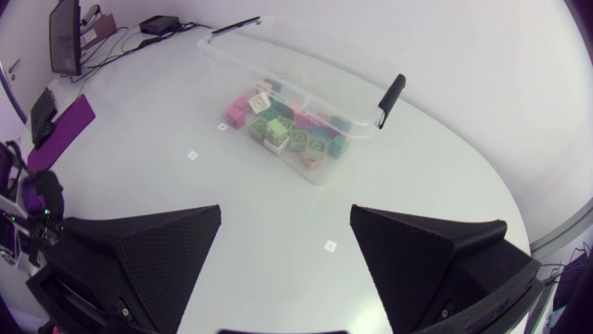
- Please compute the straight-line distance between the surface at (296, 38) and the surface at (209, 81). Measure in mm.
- Close to 259mm.
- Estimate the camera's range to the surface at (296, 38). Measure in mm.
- Close to 353mm.
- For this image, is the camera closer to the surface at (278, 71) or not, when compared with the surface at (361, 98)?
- No
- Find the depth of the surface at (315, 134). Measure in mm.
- 252mm.
